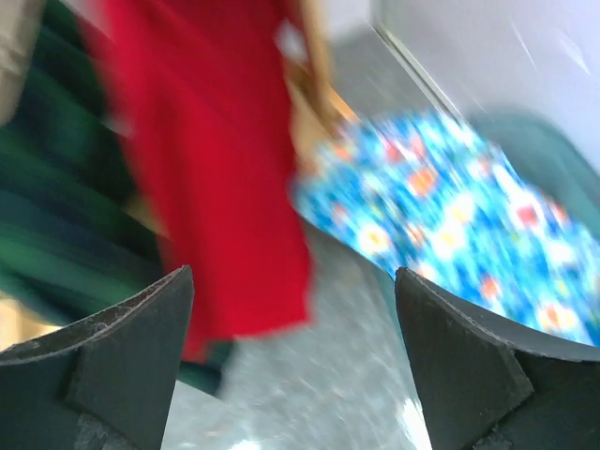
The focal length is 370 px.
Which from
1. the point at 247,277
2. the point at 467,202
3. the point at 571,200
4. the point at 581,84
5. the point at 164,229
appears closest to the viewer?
the point at 164,229

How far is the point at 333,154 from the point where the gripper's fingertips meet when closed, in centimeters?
26.6

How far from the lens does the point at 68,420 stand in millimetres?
68

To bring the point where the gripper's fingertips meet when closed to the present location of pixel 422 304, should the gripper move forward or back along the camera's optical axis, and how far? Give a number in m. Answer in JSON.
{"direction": "back", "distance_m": 0.033}

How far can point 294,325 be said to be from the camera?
0.304 m

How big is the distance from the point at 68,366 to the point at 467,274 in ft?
1.409

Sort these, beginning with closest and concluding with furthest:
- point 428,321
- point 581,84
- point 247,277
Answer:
point 428,321 < point 247,277 < point 581,84

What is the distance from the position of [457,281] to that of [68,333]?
0.416 m

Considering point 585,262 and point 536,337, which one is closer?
point 536,337

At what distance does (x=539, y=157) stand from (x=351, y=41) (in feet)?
1.292

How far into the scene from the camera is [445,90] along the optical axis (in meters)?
0.583

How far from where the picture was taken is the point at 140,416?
0.098m

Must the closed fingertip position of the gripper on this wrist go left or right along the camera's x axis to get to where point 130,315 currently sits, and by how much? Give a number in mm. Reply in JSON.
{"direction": "left", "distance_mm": 42}

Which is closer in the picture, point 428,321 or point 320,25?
point 428,321

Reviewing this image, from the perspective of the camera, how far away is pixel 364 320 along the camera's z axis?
44.5cm

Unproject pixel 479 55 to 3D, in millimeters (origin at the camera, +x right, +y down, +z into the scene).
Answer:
(239, -225, 479)

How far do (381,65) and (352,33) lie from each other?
9.8 centimetres

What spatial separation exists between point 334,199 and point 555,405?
34.7 cm

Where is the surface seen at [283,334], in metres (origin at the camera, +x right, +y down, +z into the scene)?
(-0.018, 0.135, 0.456)

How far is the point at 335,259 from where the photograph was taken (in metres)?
0.485

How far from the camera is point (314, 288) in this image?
1.554ft

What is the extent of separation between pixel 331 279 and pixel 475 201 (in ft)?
0.677

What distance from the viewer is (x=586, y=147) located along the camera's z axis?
383 millimetres

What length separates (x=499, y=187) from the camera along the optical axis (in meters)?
0.448

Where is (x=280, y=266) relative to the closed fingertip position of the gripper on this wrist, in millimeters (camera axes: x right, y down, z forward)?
(-12, 11, 139)

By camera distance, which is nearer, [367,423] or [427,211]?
[367,423]

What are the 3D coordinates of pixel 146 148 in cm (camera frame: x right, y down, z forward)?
(-9.3, -4.7, 22.4)
